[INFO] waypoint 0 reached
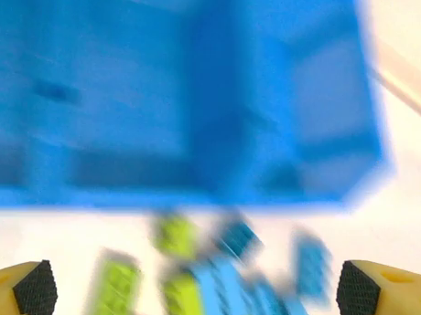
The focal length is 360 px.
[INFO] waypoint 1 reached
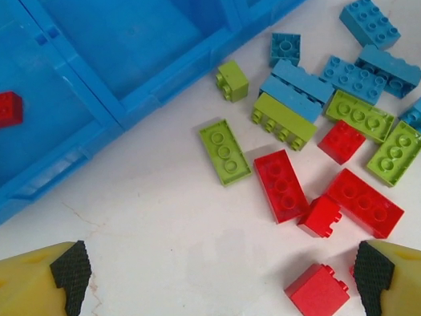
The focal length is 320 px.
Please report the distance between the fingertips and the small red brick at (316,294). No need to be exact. 20 centimetres.
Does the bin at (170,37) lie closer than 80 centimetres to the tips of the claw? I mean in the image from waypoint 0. Yes.
